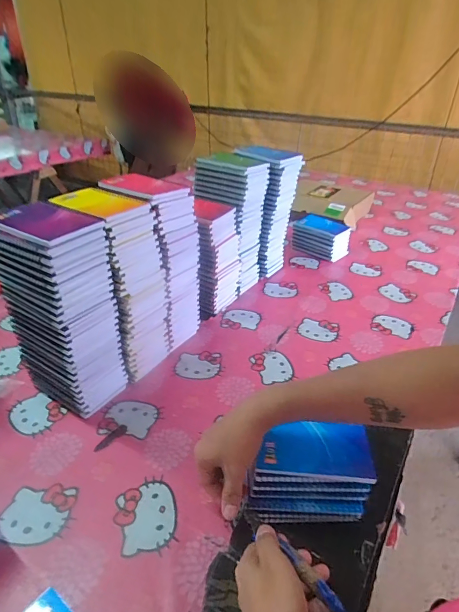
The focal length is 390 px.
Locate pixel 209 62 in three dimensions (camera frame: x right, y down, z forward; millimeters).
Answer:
(-124, -1500, 2382)

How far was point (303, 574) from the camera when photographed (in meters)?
0.384

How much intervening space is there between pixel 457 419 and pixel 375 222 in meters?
1.073

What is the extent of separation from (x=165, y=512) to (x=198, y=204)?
504 mm

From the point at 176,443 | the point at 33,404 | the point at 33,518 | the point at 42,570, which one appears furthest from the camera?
the point at 33,404

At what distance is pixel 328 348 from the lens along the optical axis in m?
0.740

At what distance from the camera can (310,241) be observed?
3.526 ft

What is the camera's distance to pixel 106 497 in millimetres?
479

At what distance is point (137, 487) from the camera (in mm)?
492

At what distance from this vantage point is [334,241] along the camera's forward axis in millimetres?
1047

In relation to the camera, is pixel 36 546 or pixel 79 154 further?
pixel 79 154

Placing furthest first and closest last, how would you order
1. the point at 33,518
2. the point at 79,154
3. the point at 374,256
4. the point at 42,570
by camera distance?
1. the point at 79,154
2. the point at 374,256
3. the point at 33,518
4. the point at 42,570

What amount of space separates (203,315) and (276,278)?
24.3 cm

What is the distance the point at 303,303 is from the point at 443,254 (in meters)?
0.547

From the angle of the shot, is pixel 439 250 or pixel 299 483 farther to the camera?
pixel 439 250

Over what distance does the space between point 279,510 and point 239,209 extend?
21.41 inches

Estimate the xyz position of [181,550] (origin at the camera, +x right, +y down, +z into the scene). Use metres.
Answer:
(-0.053, 0.272, 0.430)

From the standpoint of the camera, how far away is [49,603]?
0.333 m

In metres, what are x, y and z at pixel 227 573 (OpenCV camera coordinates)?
(-0.003, 0.284, 0.410)

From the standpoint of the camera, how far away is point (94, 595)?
393mm

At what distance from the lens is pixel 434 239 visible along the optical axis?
1239 mm

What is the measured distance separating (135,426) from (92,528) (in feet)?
0.487

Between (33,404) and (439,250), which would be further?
(439,250)
